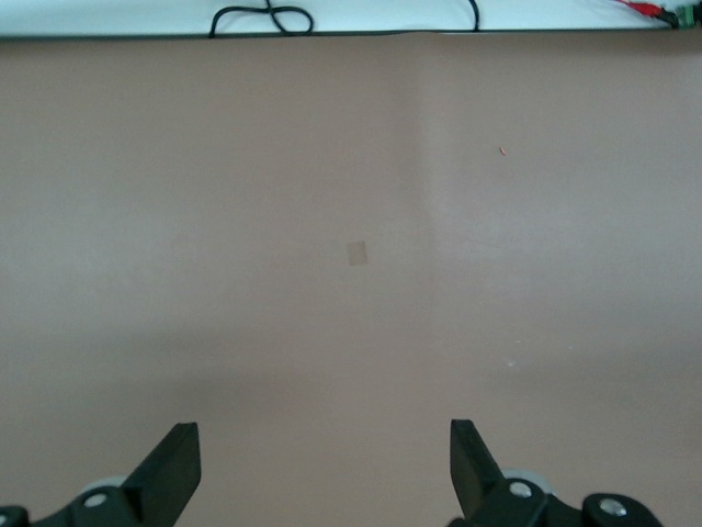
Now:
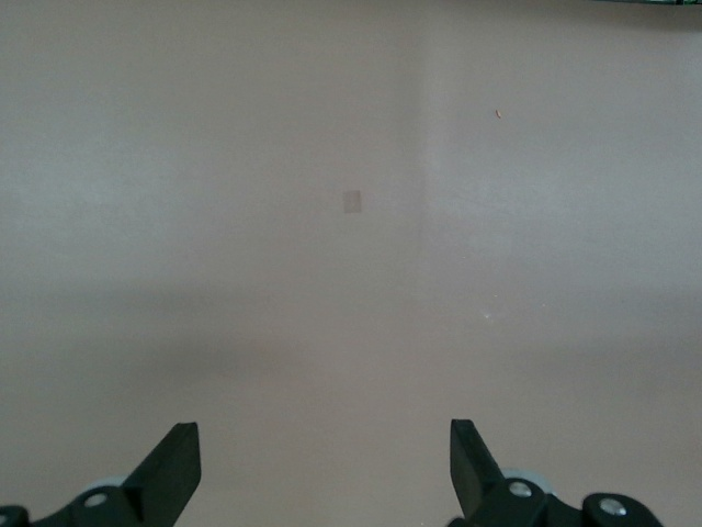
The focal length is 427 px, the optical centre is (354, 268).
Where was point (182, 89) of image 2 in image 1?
[174, 151]
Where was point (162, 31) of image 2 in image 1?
[152, 95]
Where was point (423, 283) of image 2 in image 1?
[439, 334]
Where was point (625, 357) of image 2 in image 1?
[667, 399]
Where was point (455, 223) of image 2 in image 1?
[468, 267]
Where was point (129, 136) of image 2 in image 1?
[122, 202]
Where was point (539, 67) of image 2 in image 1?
[539, 101]
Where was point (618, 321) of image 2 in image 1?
[654, 359]
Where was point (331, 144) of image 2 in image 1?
[331, 195]
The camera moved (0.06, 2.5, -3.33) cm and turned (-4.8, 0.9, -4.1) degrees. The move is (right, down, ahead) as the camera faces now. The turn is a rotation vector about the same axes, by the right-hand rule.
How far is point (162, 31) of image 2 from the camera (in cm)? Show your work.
Same point in image 1: (152, 95)
Lens distortion: small
Without the rotation = (152, 95) rotated by (4.8, -0.9, 4.1) degrees = (150, 35)
Disparity in x = 150 - 162 = -12 px
Pixels from centre = 150 - 354 = -204 px
Depth = (focal length * move right - pixels from centre * move ahead) / disparity = (427 * 0.06 - (-204) * (-3.33)) / (-12) = (25.62 - 679.32) / (-12) = -653.7 / (-12) = 54.5 cm
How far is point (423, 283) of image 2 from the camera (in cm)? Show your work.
Same point in image 1: (439, 334)
Lens distortion: small
Without the rotation = (439, 334) rotated by (4.8, -0.9, 4.1) degrees = (428, 303)
Disparity in y = 303 - 283 = 20 px
Pixels from centre = 303 - 268 = 35 px
Depth = (focal length * move down - pixels from centre * move ahead) / disparity = (427 * 2.5 - 35 * (-3.33)) / 20 = (1067.5 - (-116.55)) / 20 = 1184.05 / 20 = 59.2 cm
